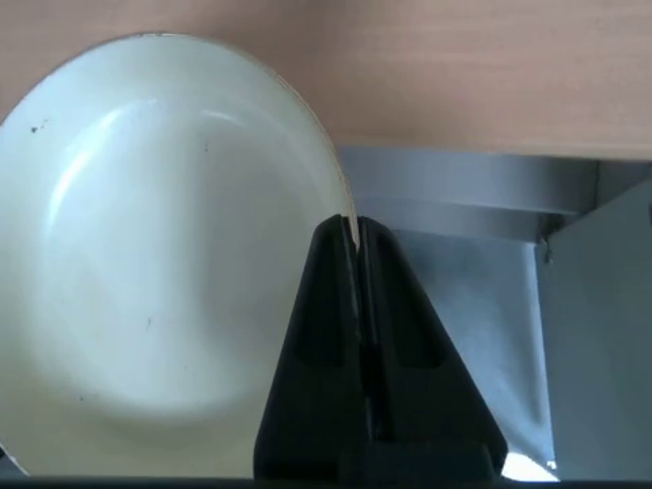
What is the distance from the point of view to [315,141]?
5.43 inches

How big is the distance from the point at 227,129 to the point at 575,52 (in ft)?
0.568

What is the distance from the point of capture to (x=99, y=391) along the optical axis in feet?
0.542

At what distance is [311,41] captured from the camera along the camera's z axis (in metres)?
0.257

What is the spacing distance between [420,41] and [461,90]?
0.037m

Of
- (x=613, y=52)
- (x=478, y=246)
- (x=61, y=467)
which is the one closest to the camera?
(x=61, y=467)

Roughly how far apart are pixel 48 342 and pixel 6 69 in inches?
10.37

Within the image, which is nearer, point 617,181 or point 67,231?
point 67,231

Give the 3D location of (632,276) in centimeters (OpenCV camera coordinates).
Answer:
(24.0, 2.5, 35.2)

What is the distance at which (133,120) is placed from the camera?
0.166 meters

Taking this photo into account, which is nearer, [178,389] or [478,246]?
[178,389]

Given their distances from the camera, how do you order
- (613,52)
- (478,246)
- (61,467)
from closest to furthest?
(61,467), (613,52), (478,246)

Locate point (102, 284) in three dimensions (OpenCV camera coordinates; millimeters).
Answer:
(-86, 16, 171)

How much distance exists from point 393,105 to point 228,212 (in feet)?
0.395

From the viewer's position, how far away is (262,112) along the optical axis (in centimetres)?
15.3

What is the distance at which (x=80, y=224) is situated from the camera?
0.568 ft

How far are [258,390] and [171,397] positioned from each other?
0.034 meters

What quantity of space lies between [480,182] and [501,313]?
42.1 centimetres

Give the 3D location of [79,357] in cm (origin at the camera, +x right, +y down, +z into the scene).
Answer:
(-9.4, 4.3, 16.8)

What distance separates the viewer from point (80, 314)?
17.0 cm

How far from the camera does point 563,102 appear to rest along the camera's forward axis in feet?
0.699

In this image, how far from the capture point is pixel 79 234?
173 mm

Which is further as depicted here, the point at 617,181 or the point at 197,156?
the point at 617,181
